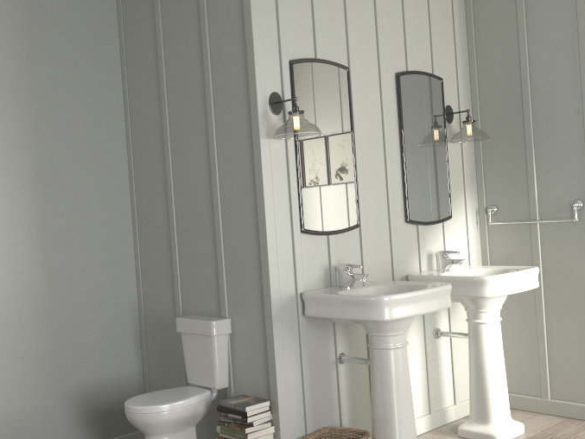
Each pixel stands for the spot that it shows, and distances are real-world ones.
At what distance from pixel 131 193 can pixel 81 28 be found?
0.95 meters

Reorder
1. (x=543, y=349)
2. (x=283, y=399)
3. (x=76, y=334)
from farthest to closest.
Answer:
(x=543, y=349) > (x=76, y=334) > (x=283, y=399)

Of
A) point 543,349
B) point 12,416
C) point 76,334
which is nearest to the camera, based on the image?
point 12,416

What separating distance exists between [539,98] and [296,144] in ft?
5.35

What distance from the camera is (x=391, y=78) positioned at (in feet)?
13.9

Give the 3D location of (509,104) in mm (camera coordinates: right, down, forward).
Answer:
(1295, -688, 4580)

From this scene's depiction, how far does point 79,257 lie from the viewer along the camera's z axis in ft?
13.7

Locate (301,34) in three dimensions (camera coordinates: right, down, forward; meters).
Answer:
(0.04, -0.91, 3.77)

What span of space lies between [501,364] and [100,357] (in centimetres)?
220

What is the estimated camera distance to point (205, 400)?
372 cm

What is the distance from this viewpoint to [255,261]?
3638 millimetres

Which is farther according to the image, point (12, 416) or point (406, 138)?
point (406, 138)

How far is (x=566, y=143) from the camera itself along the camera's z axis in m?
4.33

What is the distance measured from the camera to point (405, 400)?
356 cm

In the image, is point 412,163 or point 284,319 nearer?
point 284,319

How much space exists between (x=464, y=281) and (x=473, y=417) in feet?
2.63

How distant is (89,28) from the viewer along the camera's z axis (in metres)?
4.28

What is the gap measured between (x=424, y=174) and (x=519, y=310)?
1.03 meters

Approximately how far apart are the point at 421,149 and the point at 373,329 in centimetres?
128

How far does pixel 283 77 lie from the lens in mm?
3660

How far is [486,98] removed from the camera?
4695 mm

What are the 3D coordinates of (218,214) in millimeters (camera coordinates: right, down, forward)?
(-372, -24, 3812)

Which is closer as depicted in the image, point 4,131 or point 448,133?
point 4,131
